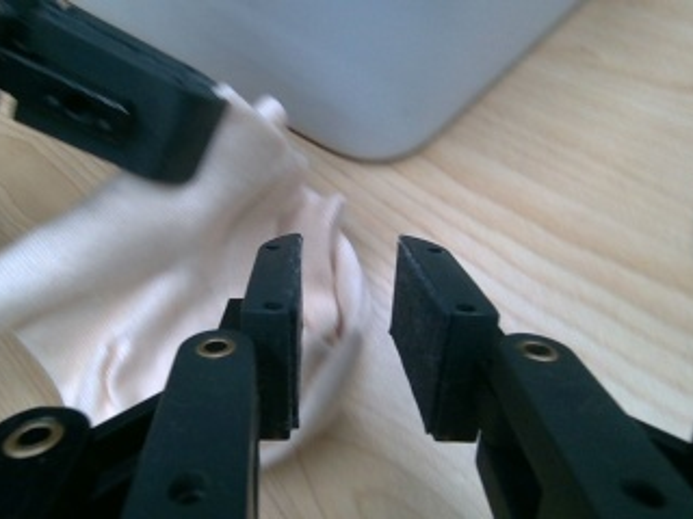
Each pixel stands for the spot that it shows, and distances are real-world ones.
Measured point to point, pixel 124,24 and pixel 66,22 are 0.172 m apart.
Pixel 561,251 is at a depth of 0.167 m.
Of the two, pixel 338,437 and pixel 226,143, the one nearest the camera is pixel 226,143.
The picture puts pixel 219,104 at a depth of 0.095 m.
From where the picture was taken, pixel 408,148 is about 0.186 m away.
